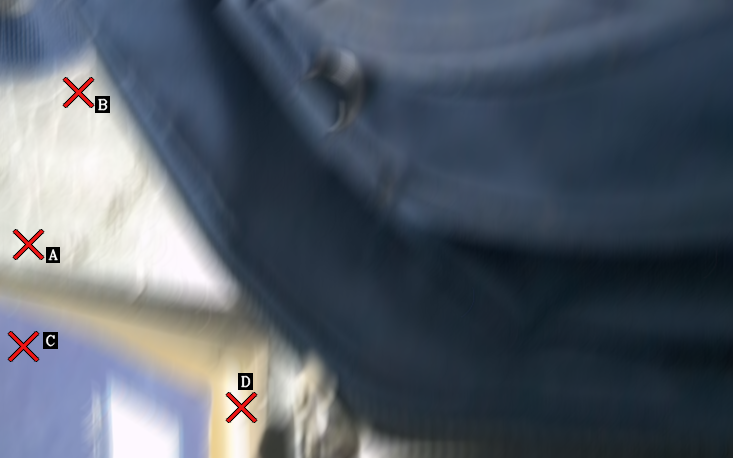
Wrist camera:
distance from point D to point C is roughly 8.9cm
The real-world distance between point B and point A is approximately 6.1cm.
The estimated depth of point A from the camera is 17.0cm.
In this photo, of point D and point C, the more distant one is point C.
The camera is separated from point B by 15.1cm.
